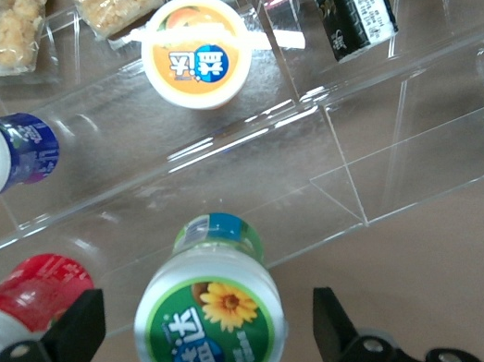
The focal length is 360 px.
Laying a cloth over one half of the frame, left or right, which half leaves the red-lidded bottle at [18, 303] uncovered?
Right

If the red-lidded bottle at [18, 303] rolls and bumps the green gum, does the green gum get pushed right or left as the camera sees it?
Right

In a y-up frame laid over the photo, is the y component of the offset vector from the orange-lidded bottle at [195, 51] toward the green gum negative or positive?
Negative

